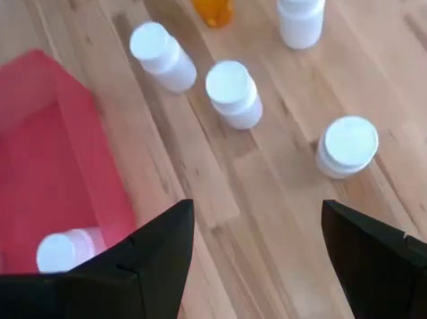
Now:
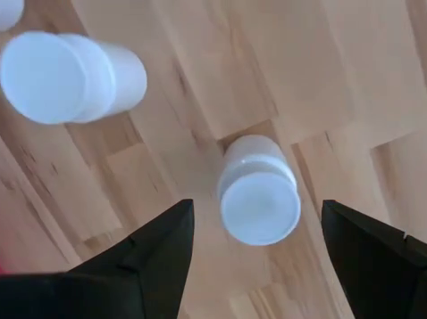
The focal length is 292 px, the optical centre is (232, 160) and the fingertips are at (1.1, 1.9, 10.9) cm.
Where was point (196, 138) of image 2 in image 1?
[296, 143]
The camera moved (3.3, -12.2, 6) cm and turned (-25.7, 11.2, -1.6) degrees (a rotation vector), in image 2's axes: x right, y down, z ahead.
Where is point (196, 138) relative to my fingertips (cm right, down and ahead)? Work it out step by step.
Same point in image 1: (296, 143)
Lens distortion: small
With the camera's turn undone = (296, 143) rotated by (25.7, -11.2, 1.6) degrees = (244, 1)
Disparity in y = 1 - 138 = -137 px
Pixels from centre = 1 - 160 = -159 px
Depth = (focal length × move down - pixels from centre × move ahead) / disparity = (292 × (-12.2) - (-159) × 6) / (-137) = (-3562.4 - (-954)) / (-137) = -2608.4 / (-137) = 19.0 cm
Right of the camera = (x - centre x) × depth / focal length = (196 - 232) × 19.0 / 292 = -2.3 cm
Down from the camera = (y - centre y) × depth / focal length = (138 - 160) × 19.0 / 292 = -1.4 cm
Offset = (right, down, depth) - fingertips = (-2.3, -1.4, 19.0) - (1.1, 1.9, 10.9) = (-3.4, -3.3, 8.1) cm
Between the fingers? no
